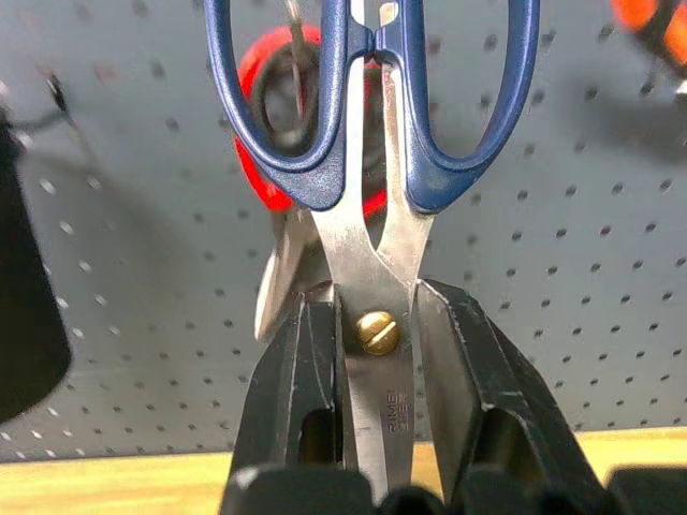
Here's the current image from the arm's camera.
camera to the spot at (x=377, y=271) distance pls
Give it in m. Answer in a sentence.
From the viewpoint of this photo, the spot at (x=377, y=271) is 0.100m away.
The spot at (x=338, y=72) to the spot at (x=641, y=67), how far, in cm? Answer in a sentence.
The Euclidean distance from the spot at (x=338, y=72) to the spot at (x=641, y=67) measures 16.5cm.
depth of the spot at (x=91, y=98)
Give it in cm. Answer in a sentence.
In this image, the depth of the spot at (x=91, y=98) is roughly 19.3cm.
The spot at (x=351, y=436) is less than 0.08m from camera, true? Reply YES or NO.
NO
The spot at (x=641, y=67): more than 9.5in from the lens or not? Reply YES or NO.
NO
